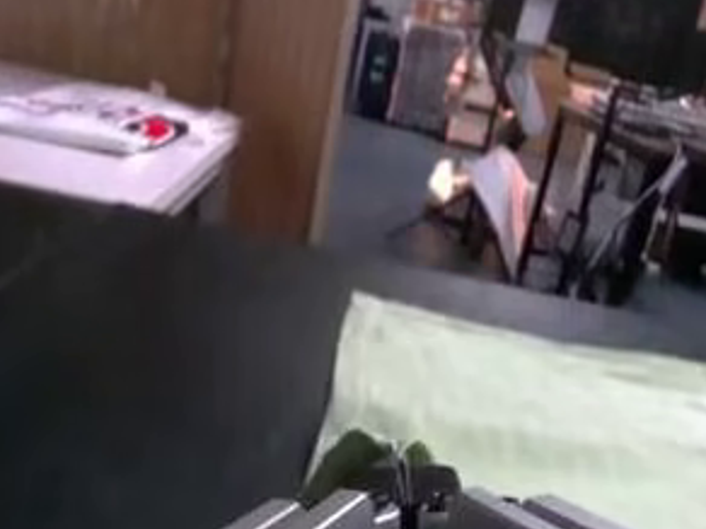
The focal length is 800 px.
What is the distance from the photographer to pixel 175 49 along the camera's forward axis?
143.4 cm

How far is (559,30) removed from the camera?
2916 mm

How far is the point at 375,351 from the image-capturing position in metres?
0.497

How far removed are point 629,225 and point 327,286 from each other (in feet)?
6.411

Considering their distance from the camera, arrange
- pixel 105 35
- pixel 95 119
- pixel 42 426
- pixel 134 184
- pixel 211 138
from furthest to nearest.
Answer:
pixel 105 35
pixel 211 138
pixel 95 119
pixel 134 184
pixel 42 426

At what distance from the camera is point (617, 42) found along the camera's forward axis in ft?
7.299

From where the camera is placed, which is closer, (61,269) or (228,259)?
(61,269)

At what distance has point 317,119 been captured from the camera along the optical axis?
3.578 feet

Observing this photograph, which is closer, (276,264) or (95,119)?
(276,264)

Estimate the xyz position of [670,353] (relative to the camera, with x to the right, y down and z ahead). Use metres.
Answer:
(0.243, 0.068, 0.599)

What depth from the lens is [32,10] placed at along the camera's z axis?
4.445ft

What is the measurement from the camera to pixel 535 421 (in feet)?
1.459

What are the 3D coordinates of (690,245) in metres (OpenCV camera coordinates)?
(1.718, -0.097, 4.005)

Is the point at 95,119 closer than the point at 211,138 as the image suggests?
Yes

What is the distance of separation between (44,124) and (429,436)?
1.981 ft

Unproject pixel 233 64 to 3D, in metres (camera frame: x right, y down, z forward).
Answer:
(-0.214, -0.359, 1.440)

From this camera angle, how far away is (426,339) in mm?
529

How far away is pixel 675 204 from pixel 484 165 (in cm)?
122.6

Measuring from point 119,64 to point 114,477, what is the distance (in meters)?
1.216

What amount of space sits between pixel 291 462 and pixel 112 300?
188 mm

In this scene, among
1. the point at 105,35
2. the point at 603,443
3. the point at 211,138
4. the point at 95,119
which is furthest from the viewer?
the point at 105,35

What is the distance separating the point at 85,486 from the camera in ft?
1.049

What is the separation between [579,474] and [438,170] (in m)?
3.831
